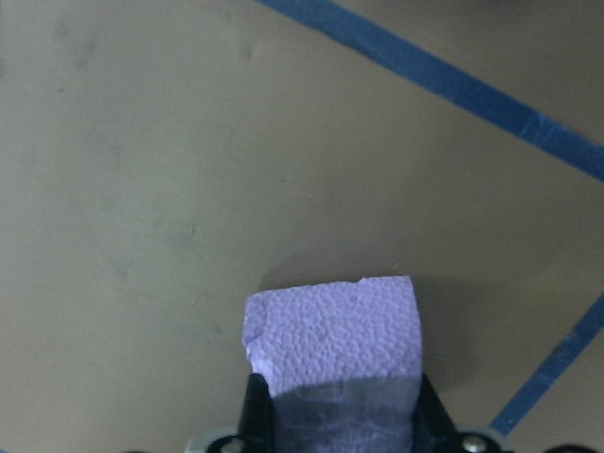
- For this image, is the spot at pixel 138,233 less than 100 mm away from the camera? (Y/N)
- N
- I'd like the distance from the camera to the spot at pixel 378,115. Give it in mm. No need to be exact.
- 161 mm
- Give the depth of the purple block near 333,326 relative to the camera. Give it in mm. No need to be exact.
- 161 mm
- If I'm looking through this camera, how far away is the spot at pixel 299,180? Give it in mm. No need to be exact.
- 171 mm
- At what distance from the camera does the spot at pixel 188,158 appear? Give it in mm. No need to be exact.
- 170 mm
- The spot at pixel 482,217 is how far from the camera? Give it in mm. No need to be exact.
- 173 mm
